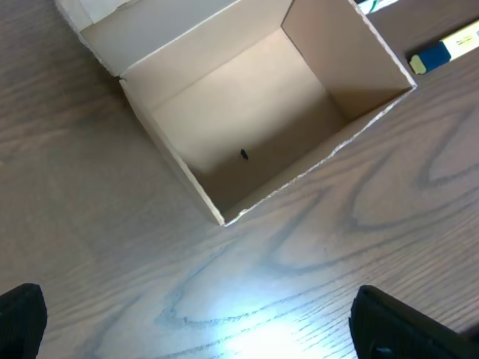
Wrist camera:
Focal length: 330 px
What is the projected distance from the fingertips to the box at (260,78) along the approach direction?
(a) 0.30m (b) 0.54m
a
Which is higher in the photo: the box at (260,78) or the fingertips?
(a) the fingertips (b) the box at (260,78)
b
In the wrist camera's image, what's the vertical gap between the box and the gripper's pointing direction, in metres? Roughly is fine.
Up by 0.02m.
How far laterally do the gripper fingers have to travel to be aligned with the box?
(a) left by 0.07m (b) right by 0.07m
b
